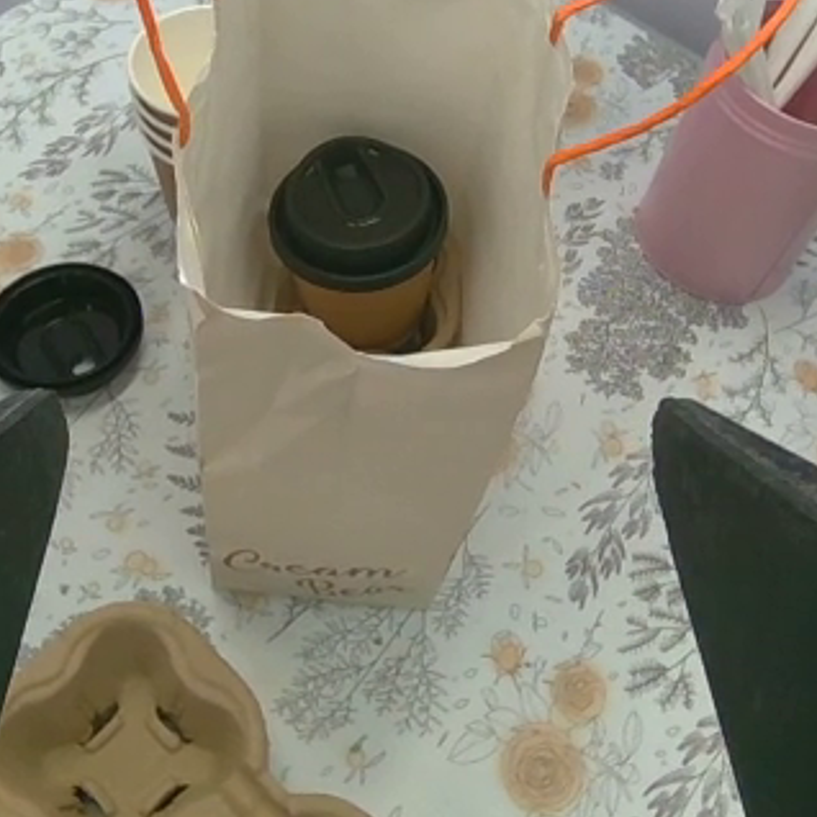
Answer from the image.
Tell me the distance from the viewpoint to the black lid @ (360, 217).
around 483 mm
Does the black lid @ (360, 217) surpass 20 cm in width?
no
